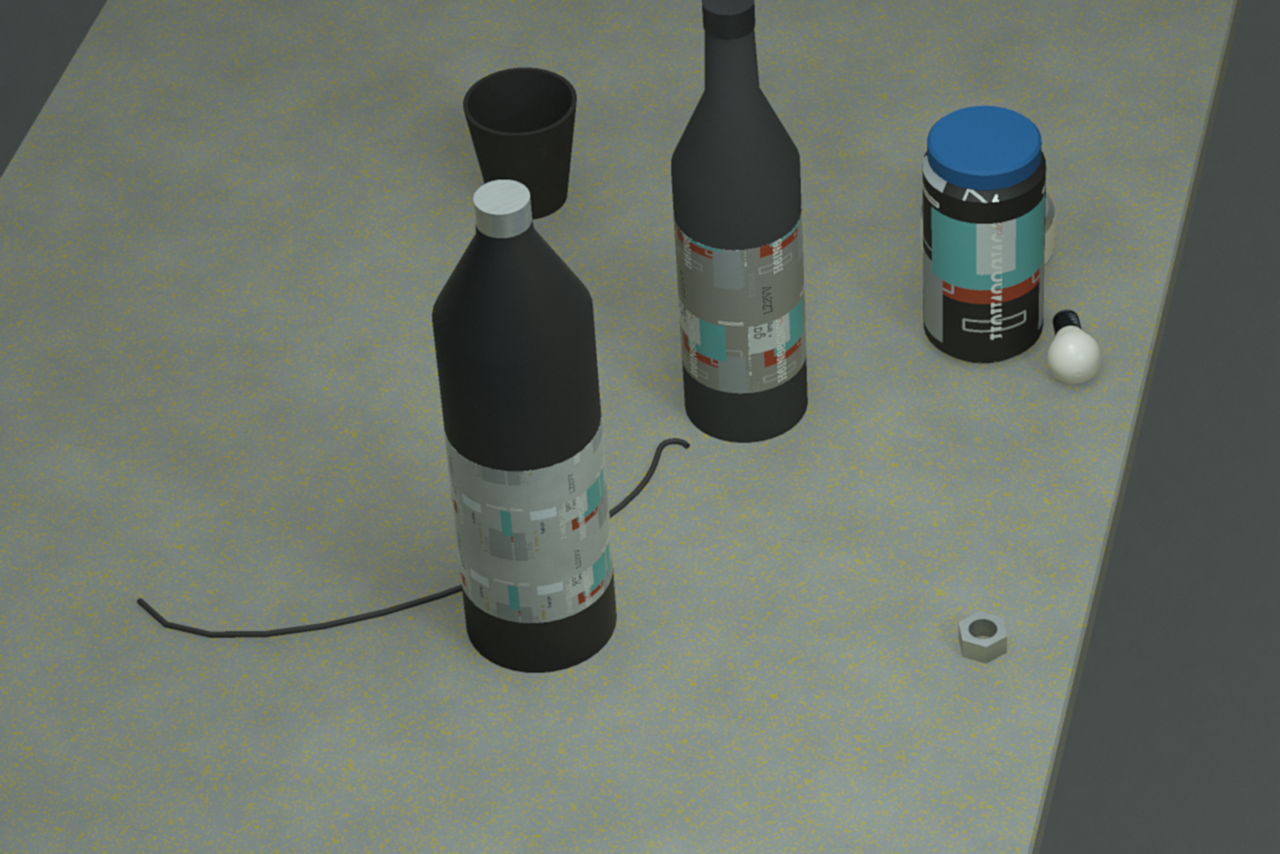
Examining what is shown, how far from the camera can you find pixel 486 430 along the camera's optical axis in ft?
7.124

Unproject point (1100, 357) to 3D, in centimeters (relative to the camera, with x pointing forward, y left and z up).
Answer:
(244.4, -28.2, 4.3)

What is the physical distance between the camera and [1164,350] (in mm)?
3922

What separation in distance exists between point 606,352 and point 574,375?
0.341 m

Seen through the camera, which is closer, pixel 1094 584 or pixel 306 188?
pixel 1094 584

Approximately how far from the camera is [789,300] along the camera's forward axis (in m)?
2.373

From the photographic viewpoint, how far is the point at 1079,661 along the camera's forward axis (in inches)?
89.90

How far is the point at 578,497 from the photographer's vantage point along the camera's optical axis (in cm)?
221.5

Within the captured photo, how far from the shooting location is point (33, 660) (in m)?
2.318

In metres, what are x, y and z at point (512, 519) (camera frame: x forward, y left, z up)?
(2.211, 0.071, -0.051)

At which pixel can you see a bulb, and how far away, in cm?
(1072,350), 243.3 cm

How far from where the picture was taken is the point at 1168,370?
389.9cm

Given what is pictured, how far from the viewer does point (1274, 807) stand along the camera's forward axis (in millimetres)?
3455

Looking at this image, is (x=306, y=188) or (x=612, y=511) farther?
(x=306, y=188)

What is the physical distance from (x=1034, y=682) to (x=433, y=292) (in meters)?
0.515

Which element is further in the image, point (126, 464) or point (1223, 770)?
point (1223, 770)

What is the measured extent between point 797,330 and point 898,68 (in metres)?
0.375

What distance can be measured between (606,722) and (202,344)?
43.4 centimetres
